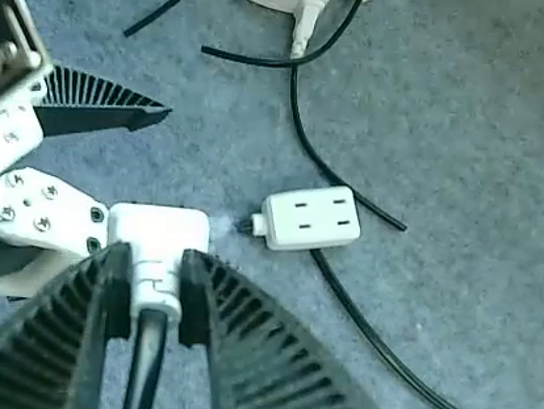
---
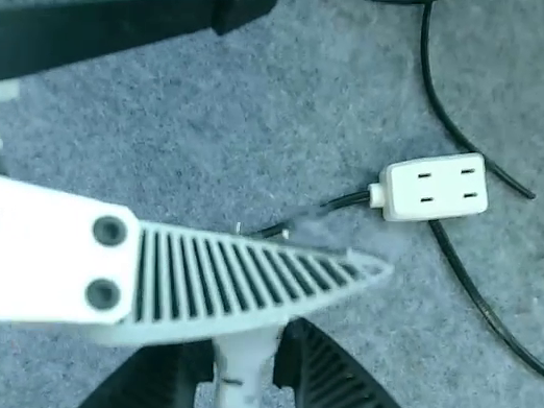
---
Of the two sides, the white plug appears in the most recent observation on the right.
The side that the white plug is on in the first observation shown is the left.
